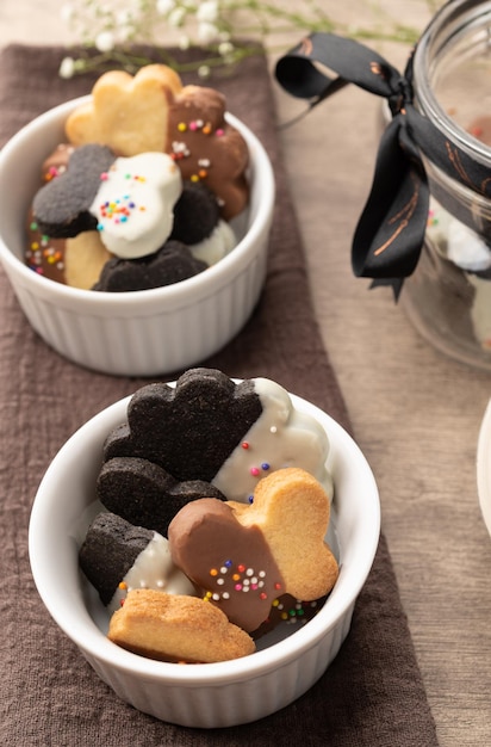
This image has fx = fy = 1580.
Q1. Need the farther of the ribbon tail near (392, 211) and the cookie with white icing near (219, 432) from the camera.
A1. the ribbon tail

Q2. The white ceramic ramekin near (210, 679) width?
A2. 88mm

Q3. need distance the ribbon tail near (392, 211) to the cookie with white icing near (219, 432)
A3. 109mm

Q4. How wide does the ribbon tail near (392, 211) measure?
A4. 19mm

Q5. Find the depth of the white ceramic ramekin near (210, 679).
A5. 374mm

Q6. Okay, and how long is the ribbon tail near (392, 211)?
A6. 51mm

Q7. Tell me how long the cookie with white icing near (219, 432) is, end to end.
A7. 54mm

